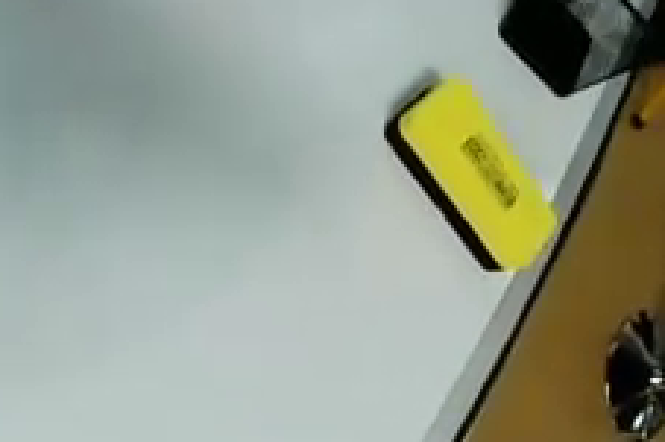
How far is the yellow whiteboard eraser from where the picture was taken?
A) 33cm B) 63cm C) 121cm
A

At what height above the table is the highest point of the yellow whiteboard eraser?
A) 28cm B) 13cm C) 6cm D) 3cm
D

